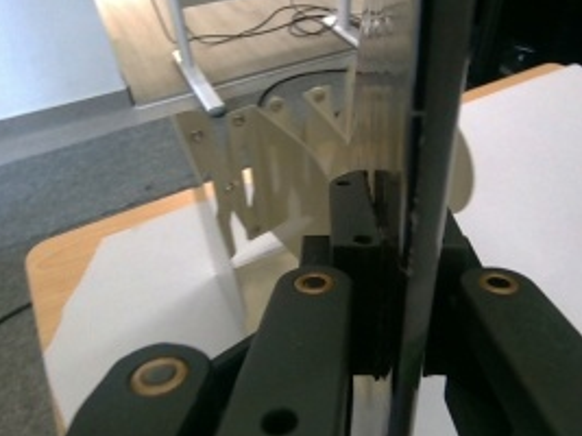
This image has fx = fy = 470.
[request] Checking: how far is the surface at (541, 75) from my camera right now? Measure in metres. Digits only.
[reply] 0.674
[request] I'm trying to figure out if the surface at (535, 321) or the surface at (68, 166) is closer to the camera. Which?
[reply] surface at (535, 321)
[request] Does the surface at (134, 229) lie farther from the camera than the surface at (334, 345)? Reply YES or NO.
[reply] YES
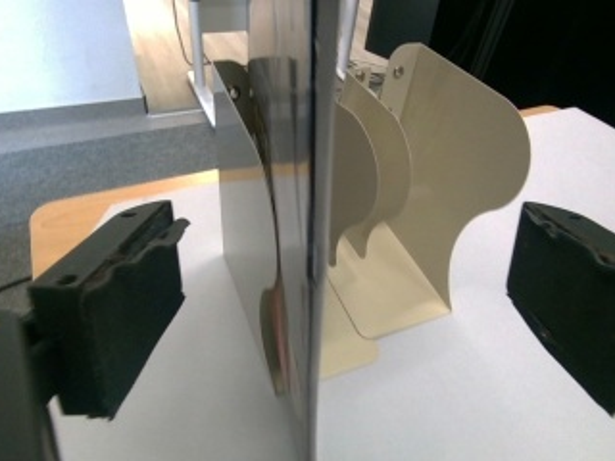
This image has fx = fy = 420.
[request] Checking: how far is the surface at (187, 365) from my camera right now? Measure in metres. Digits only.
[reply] 0.297
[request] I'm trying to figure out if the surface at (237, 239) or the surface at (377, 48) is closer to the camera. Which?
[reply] surface at (237, 239)
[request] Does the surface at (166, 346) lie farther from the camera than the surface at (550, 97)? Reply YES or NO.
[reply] NO
